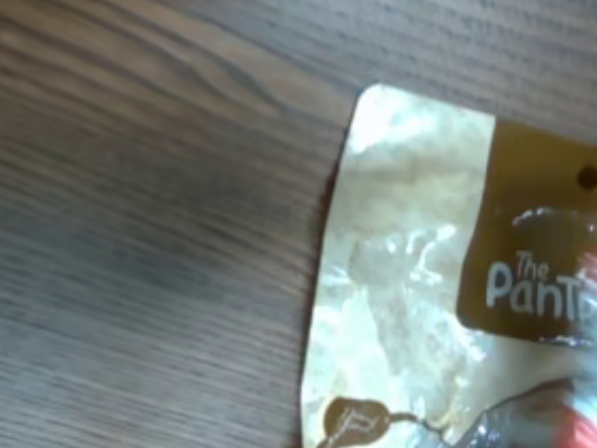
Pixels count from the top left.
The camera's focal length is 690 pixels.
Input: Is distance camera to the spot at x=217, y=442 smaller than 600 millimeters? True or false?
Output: True.
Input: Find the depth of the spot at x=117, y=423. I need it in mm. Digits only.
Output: 234
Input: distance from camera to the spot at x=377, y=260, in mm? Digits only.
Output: 215
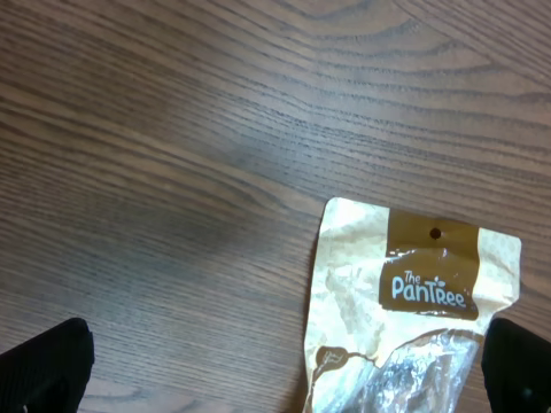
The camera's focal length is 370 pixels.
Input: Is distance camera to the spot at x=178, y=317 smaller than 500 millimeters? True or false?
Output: True.
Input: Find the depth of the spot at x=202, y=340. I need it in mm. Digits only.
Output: 250
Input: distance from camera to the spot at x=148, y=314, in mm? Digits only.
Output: 240
